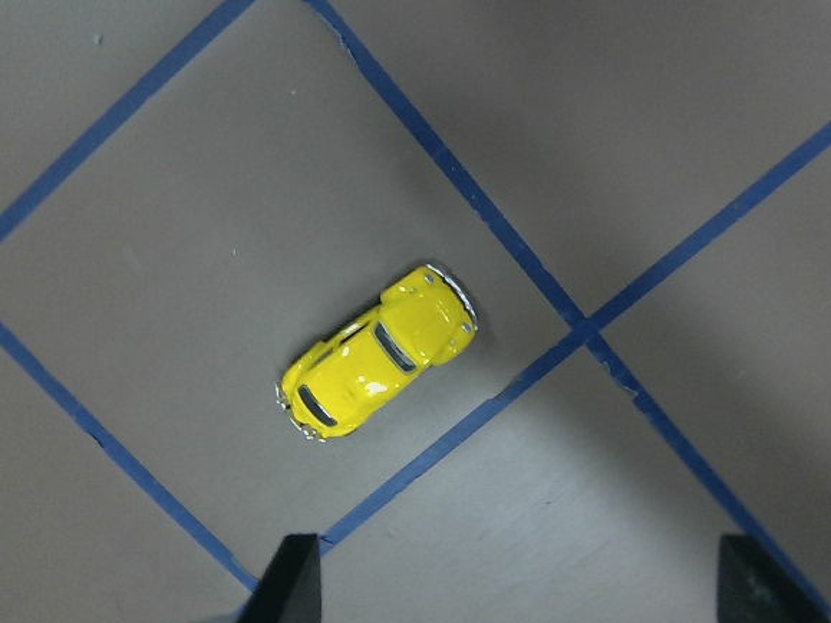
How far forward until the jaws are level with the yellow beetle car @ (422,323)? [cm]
17.3 centimetres
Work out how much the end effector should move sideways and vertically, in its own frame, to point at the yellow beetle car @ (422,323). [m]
left 0.034 metres, then up 0.033 metres
